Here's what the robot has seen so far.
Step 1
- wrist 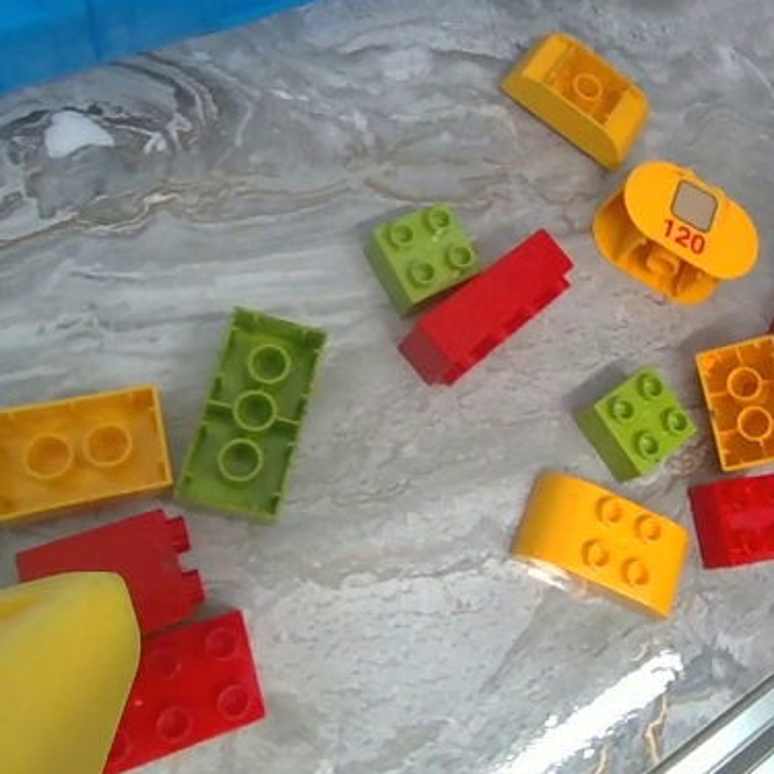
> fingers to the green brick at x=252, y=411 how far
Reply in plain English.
Estimated at 189mm.
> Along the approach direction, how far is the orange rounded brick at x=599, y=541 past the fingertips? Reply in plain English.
151mm.
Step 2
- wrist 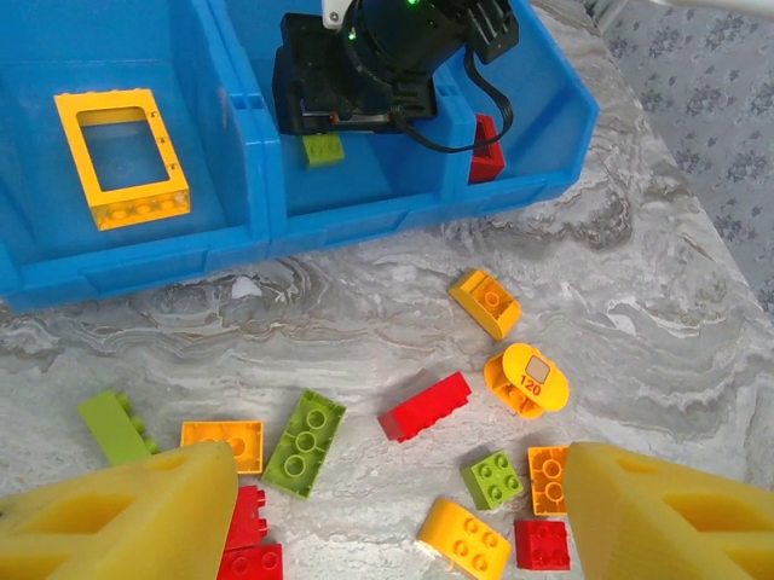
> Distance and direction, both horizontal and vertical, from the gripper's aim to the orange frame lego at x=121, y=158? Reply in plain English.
Translate 213mm to the left and 8mm up.
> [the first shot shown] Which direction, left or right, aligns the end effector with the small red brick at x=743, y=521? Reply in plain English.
I'd say right.
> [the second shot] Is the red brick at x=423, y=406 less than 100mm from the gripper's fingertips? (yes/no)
no
